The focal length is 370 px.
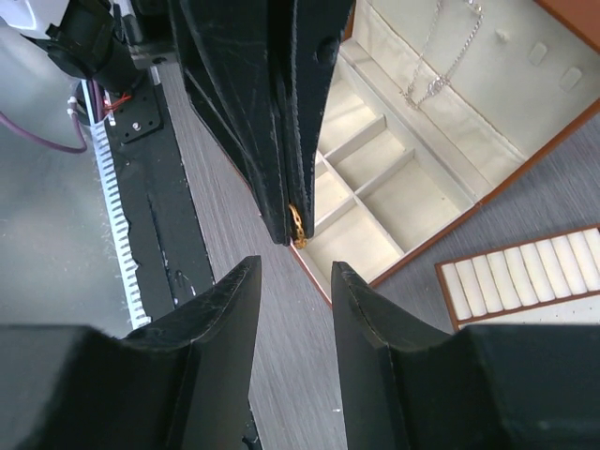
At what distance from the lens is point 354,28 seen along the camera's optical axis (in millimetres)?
382

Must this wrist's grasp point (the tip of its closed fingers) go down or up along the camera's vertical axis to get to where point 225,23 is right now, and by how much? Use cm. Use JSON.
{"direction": "up", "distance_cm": 7.0}

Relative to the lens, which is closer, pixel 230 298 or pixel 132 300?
pixel 230 298

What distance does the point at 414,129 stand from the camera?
36.2 centimetres

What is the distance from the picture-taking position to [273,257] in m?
0.44

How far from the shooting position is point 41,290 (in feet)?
1.71

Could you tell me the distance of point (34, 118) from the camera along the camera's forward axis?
57.7 centimetres

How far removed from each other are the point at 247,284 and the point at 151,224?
0.42 meters

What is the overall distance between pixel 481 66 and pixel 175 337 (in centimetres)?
29.2

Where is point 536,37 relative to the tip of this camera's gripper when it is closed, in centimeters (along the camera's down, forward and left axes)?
(-13.3, 7.4, -14.7)

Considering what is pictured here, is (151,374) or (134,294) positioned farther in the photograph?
(134,294)

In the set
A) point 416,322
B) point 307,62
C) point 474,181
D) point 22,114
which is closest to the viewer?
point 416,322

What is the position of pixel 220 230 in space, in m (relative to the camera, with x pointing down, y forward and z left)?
(0.007, 0.466, 0.102)

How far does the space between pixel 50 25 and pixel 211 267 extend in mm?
314

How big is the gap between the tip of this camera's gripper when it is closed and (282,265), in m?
0.29

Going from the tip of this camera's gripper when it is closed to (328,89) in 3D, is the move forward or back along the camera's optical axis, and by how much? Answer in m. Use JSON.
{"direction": "back", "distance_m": 0.028}

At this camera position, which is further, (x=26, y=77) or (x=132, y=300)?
(x=26, y=77)

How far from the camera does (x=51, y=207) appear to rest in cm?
54.0

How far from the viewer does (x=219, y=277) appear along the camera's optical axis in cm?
45.6

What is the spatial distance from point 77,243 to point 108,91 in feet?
0.73

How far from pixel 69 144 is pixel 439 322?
56.8cm

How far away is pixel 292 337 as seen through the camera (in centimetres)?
42.2

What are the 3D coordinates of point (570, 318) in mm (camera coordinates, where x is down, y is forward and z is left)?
(87, 336, -249)

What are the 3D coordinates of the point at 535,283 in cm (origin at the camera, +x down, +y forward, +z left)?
(5.7, 34.9, -22.5)

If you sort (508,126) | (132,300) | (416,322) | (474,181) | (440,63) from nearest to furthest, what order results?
(416,322) < (508,126) < (440,63) < (474,181) < (132,300)

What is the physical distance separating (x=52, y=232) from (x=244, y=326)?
55.0 cm

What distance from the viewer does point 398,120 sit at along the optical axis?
369 millimetres
